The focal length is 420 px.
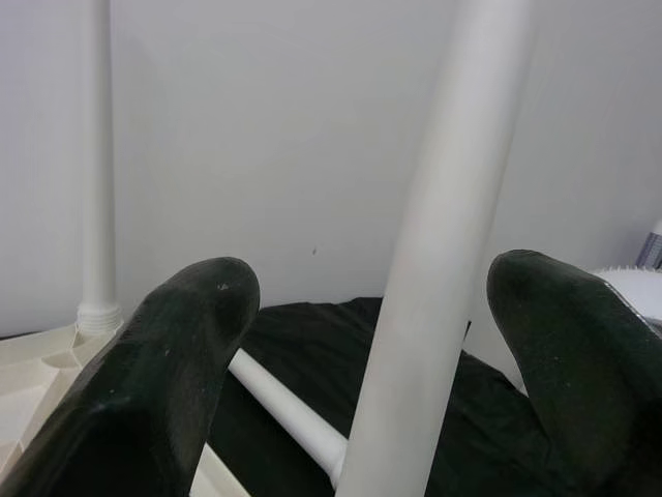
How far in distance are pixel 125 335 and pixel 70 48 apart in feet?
1.632

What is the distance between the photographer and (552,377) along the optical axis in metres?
0.076

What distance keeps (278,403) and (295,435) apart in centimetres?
3.9

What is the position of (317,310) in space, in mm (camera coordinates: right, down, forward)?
(-33, 113, 757)

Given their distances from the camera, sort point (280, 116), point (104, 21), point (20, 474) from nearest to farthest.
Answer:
point (20, 474), point (104, 21), point (280, 116)

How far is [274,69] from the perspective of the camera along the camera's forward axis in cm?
57.9

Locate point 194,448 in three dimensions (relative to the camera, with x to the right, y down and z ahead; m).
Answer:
(-0.023, 0.033, 0.069)

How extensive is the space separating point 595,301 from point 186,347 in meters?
0.066

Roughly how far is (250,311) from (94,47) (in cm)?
42.4

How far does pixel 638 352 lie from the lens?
60mm

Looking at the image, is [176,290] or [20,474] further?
[176,290]

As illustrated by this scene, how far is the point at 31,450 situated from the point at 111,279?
20.77 inches

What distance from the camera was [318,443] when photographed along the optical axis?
1.284 feet

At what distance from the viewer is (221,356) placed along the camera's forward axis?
8.1 cm

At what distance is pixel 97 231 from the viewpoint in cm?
49.4

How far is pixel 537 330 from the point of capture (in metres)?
0.082

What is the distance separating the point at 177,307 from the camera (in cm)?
7.0

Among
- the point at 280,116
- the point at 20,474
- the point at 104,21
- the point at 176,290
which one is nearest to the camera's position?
the point at 20,474

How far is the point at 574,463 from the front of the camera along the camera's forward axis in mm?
69

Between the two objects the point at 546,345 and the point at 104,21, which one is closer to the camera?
the point at 546,345

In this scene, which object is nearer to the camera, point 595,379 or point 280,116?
point 595,379

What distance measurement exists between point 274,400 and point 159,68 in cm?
40.4

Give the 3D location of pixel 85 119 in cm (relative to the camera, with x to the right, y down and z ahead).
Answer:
(-25.7, -13.1, 42.8)
